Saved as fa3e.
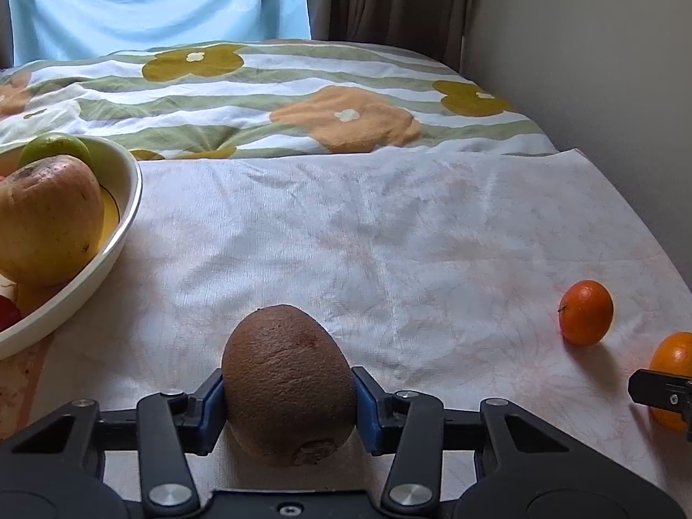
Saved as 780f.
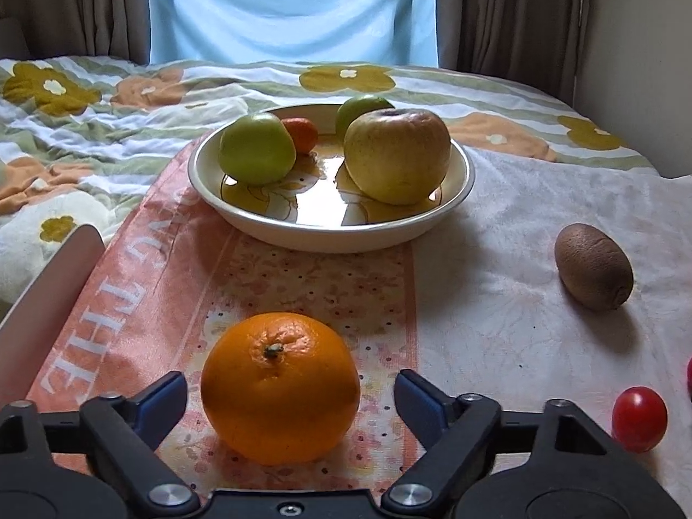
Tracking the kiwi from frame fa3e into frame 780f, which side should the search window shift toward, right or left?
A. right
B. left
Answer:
A.
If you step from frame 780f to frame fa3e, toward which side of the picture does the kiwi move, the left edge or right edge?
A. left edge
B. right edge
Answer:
A.
